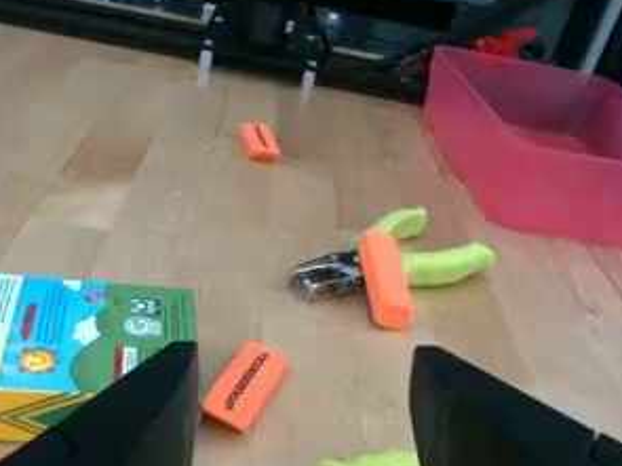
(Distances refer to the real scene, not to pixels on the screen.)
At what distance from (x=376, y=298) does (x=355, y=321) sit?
17 mm

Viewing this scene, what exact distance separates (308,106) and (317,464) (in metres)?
0.463

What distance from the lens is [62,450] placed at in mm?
65

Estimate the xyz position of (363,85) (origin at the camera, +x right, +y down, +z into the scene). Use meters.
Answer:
(0.054, -0.156, 0.739)

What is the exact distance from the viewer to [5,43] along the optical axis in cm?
63.4

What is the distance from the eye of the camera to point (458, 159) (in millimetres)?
598

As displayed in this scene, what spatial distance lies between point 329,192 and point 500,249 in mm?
126

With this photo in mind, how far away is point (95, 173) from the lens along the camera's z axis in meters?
0.450

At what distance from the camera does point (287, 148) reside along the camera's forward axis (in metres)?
0.568

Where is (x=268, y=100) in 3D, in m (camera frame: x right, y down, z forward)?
(-0.042, -0.127, 0.658)

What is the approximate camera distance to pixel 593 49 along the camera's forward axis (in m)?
0.762

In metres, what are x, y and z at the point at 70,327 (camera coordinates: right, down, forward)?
(-0.098, 0.039, 0.270)

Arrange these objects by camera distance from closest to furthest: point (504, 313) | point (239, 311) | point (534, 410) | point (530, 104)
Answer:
point (534, 410)
point (239, 311)
point (504, 313)
point (530, 104)

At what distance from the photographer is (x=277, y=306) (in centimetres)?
37.0

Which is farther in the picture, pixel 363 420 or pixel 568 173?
pixel 568 173

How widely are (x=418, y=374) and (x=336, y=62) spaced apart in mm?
675

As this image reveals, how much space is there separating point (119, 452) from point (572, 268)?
47.4 cm

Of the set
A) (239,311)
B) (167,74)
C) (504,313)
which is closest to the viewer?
(239,311)

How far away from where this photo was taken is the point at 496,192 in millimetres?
521

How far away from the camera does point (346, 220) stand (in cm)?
47.8

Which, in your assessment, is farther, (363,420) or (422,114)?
(422,114)

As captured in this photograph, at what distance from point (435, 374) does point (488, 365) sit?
11.43 inches
